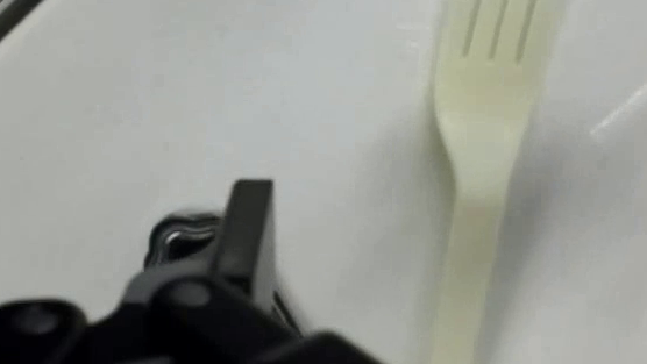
Is the pale plastic fork at (482, 122) more distant from the camera than 4 inches?
(1) No
(2) Yes
(2) Yes
I'm checking: pixel (304, 307) further than 10 inches from the camera?
(1) Yes
(2) No
(2) No
what's the real distance the pale plastic fork at (482, 122) to pixel (616, 102)
(1) 2.7 inches
(2) 1.4 inches
(2) 1.4 inches
camera to pixel (374, 123) distance pls
(1) 7.8 inches
(2) 5.0 inches
(1) 7.8 inches
between pixel (616, 102) and pixel (254, 205) which is further from camera
(1) pixel (616, 102)
(2) pixel (254, 205)
(1) pixel (616, 102)
How far from the camera would you say pixel (443, 136) is?
(1) 1.6 inches
(2) 2.7 inches
(3) 7.8 inches
(4) 4.6 inches
(3) 7.8 inches
What's the distance from my viewpoint to pixel (510, 9)?
(1) 15.0 inches
(2) 7.6 inches
(3) 2.0 inches
(4) 3.9 inches
(2) 7.6 inches
